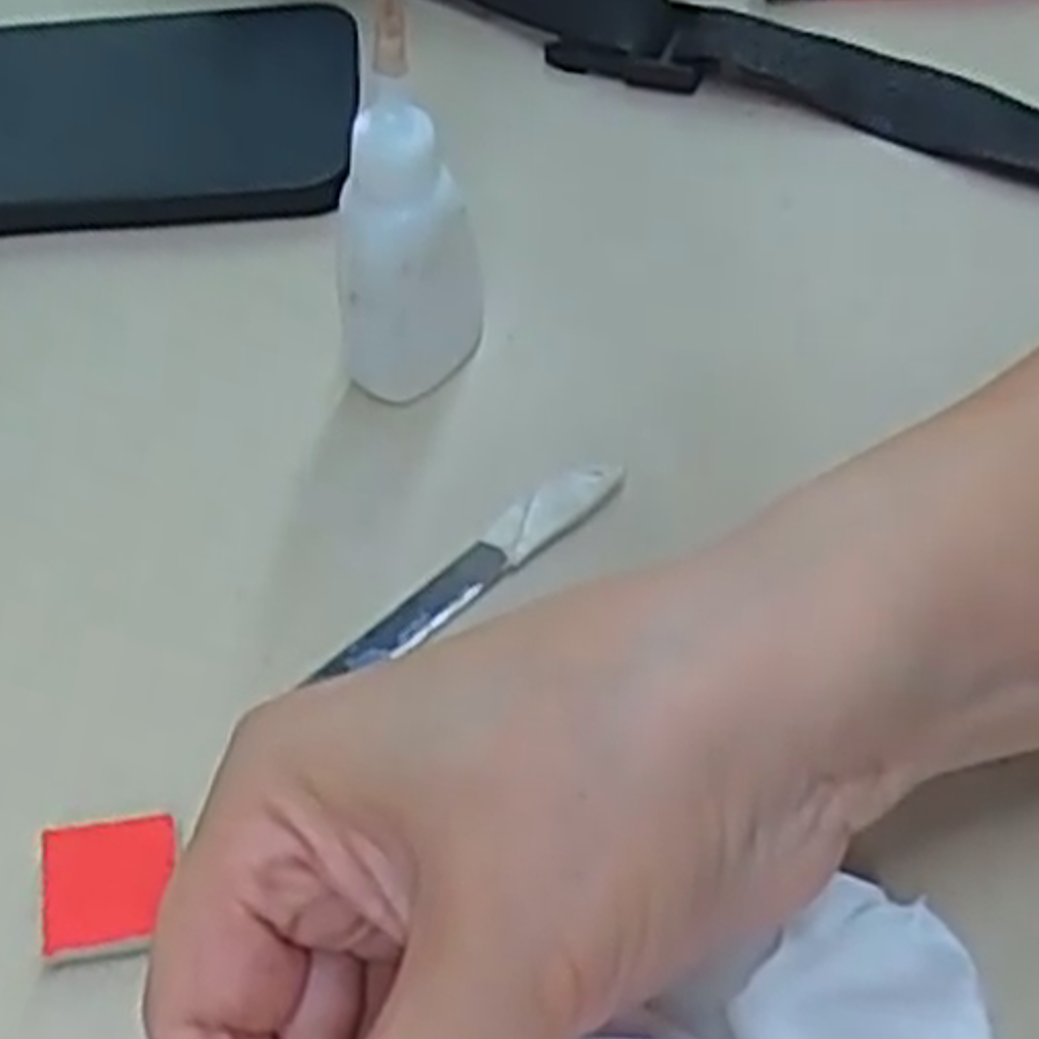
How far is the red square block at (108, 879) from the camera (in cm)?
26.0
